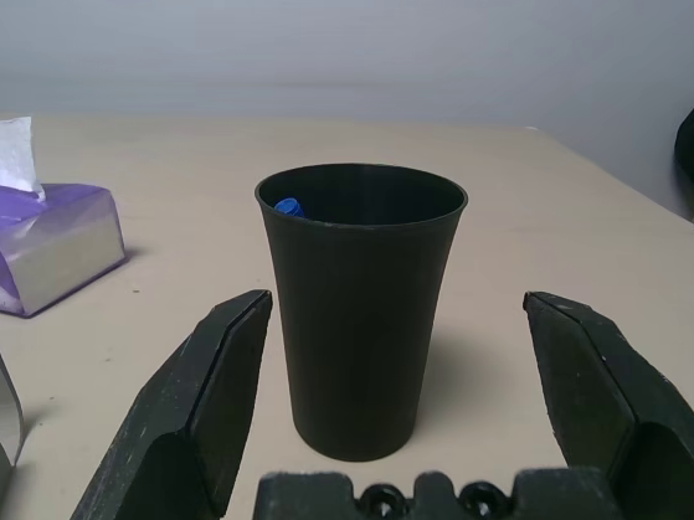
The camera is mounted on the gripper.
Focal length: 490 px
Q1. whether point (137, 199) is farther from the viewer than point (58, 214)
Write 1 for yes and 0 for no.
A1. 1

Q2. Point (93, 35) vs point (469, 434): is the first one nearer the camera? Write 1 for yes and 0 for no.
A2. 0

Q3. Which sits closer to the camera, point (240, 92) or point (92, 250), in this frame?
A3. point (92, 250)

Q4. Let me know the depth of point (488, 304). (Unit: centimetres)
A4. 34.9

